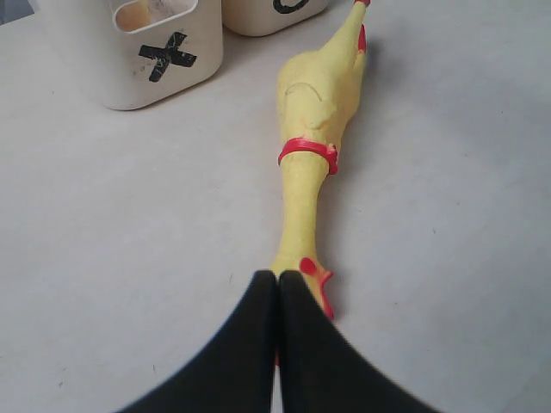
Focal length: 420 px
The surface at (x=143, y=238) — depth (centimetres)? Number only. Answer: 36.1
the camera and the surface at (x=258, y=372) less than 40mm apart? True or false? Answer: false
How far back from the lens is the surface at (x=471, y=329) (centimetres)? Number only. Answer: 31.5
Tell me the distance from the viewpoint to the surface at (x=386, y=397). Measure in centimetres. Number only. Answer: 6.3
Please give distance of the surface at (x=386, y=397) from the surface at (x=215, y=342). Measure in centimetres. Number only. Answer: 3.2
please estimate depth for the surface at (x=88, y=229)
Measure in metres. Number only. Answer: 0.366
